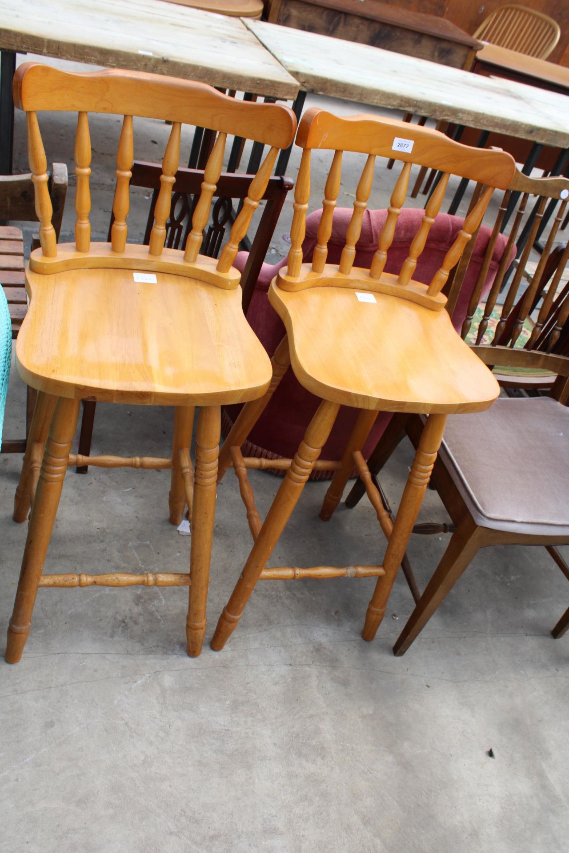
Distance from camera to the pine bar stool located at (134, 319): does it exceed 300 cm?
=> Nope
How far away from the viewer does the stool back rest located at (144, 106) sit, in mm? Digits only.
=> 1395
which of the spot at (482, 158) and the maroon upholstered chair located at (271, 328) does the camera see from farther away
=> maroon upholstered chair located at (271, 328)
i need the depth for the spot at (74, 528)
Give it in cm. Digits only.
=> 182.0
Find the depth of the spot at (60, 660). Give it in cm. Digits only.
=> 160.0
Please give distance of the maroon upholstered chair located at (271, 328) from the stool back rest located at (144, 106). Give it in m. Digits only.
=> 0.554
